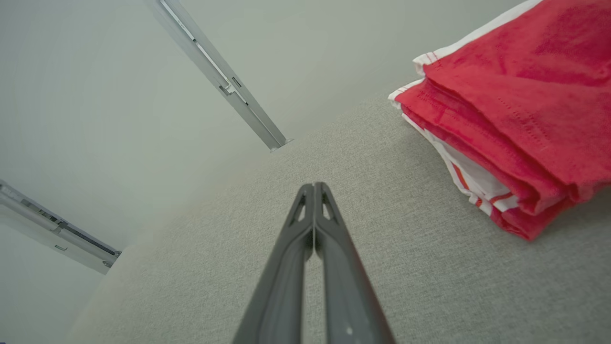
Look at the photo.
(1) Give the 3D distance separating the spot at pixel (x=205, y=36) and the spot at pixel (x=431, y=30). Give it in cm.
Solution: about 63.8 centimeters
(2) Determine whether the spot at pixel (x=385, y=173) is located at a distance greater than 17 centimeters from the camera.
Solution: yes
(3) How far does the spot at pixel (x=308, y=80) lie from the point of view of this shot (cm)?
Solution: about 72.7 centimeters
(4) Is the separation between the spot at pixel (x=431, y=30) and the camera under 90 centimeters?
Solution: yes
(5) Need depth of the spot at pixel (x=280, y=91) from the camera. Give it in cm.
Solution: about 74.6 centimeters
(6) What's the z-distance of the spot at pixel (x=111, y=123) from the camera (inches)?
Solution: about 31.1 inches
